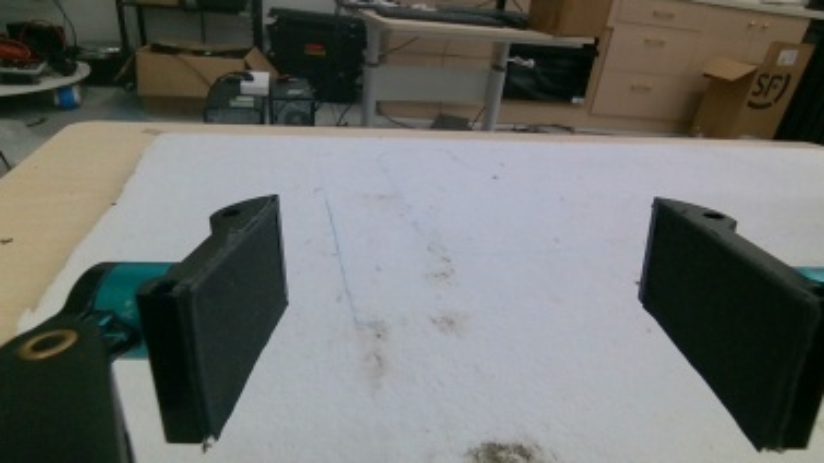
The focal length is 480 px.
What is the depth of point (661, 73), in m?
2.945
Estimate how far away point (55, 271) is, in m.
0.254
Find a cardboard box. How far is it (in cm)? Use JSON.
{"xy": [569, 3], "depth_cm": 155.5}
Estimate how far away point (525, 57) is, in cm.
281.8
